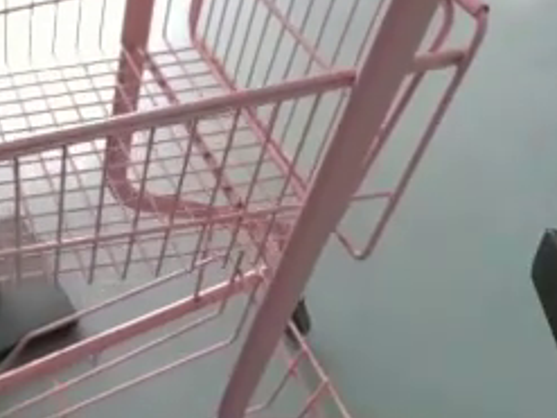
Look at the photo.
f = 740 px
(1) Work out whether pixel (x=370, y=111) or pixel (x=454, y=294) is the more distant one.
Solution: Pixel (x=454, y=294)
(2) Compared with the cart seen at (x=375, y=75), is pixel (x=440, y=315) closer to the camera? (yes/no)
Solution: No
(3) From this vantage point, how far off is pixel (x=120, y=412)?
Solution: Roughly 1.05m
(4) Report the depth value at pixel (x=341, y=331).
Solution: Roughly 1.26m
